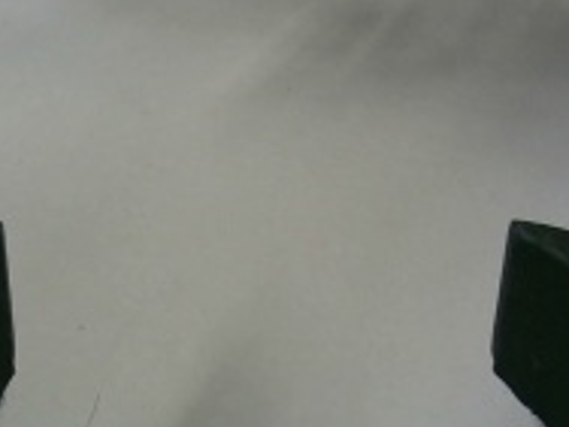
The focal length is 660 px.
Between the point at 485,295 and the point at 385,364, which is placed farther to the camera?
the point at 485,295

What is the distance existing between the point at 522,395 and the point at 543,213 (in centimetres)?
15.2

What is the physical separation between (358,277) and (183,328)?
0.057 meters

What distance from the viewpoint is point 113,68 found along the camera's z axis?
24.6 cm

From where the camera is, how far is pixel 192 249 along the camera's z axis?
194 mm

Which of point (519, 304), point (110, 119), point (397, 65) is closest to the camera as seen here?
point (519, 304)

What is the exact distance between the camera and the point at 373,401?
173 mm

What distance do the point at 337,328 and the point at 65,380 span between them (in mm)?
75

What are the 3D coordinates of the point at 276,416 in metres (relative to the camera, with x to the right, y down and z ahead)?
(-0.002, 0.050, 0.164)

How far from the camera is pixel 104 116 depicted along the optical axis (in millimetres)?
226

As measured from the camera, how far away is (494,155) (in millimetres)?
256

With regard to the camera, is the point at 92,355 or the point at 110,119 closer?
the point at 92,355

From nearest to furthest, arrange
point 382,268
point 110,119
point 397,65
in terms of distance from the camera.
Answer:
point 382,268, point 110,119, point 397,65

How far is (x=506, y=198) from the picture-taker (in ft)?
0.790

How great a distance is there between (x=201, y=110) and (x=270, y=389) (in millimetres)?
112

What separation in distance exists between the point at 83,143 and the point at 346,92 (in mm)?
108

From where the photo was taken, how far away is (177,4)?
287 millimetres

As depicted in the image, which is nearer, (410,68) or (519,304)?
(519,304)

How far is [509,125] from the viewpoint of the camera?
0.889 feet

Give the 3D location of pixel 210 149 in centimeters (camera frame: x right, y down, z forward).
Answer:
(-2.6, -2.2, 22.6)

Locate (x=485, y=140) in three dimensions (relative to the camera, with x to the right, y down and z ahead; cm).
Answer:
(7.6, -2.8, 26.2)

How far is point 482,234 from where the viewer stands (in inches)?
8.87

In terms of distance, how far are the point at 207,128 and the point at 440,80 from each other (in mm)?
108
